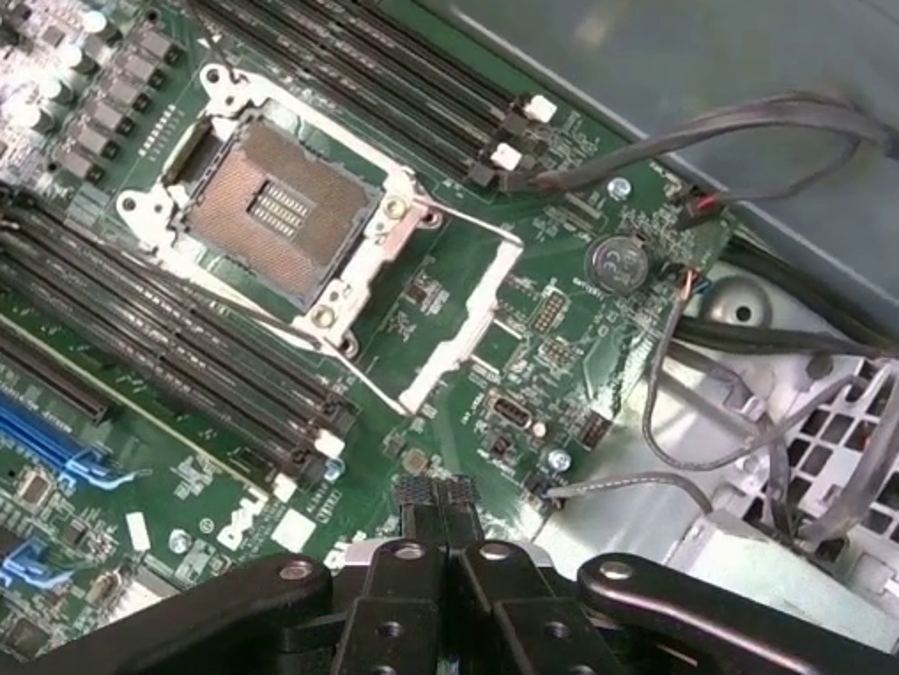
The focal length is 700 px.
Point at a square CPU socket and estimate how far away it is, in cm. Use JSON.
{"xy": [282, 209], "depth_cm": 25.3}
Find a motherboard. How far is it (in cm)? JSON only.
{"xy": [192, 275], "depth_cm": 25.4}
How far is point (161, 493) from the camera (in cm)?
25.3
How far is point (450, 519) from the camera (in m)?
0.134
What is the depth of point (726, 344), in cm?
26.4
